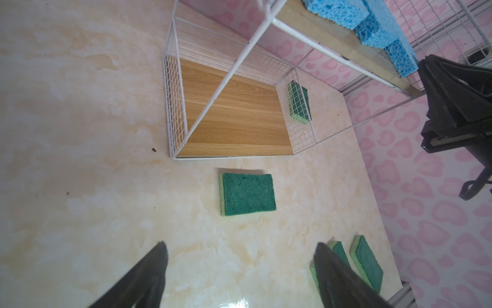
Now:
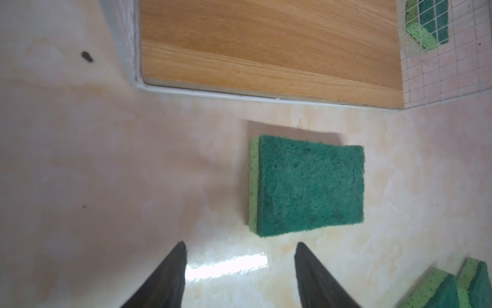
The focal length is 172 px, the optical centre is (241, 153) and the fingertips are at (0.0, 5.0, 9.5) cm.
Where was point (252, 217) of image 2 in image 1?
[222, 210]
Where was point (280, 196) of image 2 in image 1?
[234, 197]
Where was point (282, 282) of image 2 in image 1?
[241, 245]
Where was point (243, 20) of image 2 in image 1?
[211, 128]
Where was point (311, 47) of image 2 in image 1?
[241, 133]
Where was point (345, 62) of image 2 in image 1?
[258, 137]
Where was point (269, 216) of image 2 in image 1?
[229, 206]
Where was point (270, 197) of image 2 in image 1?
[229, 198]
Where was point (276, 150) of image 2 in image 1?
[230, 178]
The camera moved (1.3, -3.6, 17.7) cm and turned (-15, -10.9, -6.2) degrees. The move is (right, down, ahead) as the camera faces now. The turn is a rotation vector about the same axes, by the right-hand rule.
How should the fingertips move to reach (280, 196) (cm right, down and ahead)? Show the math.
Same point in image 1: (234, 197)
Lens distortion: small, but non-square pixels can throw off triangulation
Depth: about 12.8 cm
Right of the camera: about 3.0 cm
Down from the camera: about 3.0 cm
Offset = (right, down, depth) - fingertips = (3.0, 3.0, 12.8) - (0.0, 5.0, 9.5) = (3.0, -2.0, 3.3) cm
Between the fingers? no
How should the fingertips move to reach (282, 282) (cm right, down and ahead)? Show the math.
Same point in image 1: (241, 245)
Lens distortion: small
Corrected for the turn = (241, 245) rotated by (15, 10.9, 6.2) degrees = (266, 195)
Shift in y = 195 - 282 = -87 px
Pixels from centre = 195 - 153 = 42 px
Depth = (focal length * move down - pixels from centre * move ahead) / shift = (172 * (-3.6) - 42 * 17.7) / (-87) = (-619.2 - 743.4) / (-87) = -1362.6 / (-87) = 15.7 cm
Right of the camera: about 3.7 cm
Down from the camera: about 11.1 cm
Offset = (right, down, depth) - fingertips = (3.7, 11.1, 15.7) - (0.0, 5.0, 9.5) = (3.7, 6.1, 6.2) cm
Between the fingers? no
